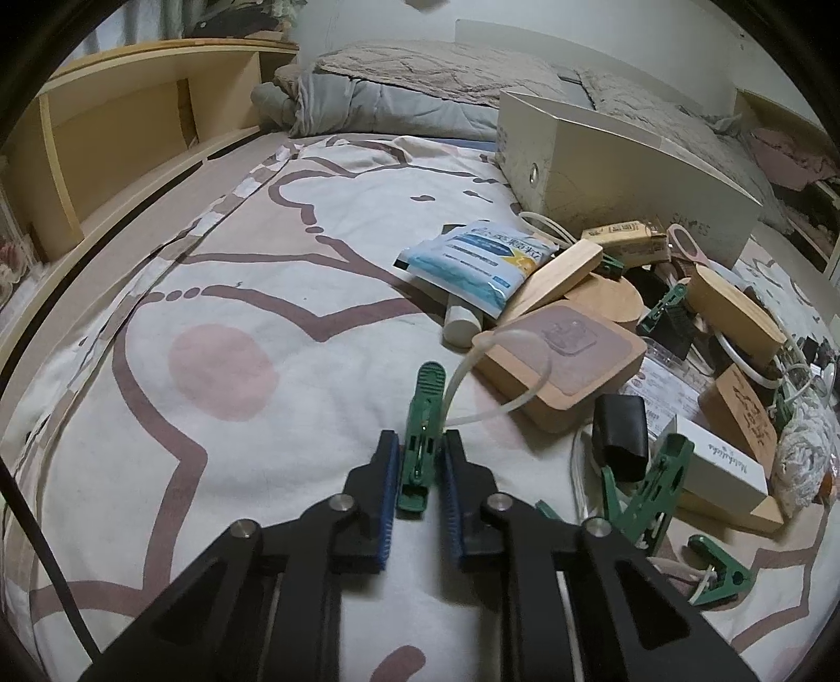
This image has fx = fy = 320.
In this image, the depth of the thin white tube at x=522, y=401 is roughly 4.9 in.
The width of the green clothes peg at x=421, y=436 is 0.5 in.
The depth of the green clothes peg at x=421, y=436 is 4.4 in.
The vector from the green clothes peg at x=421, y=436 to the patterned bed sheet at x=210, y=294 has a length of 5.8 in.
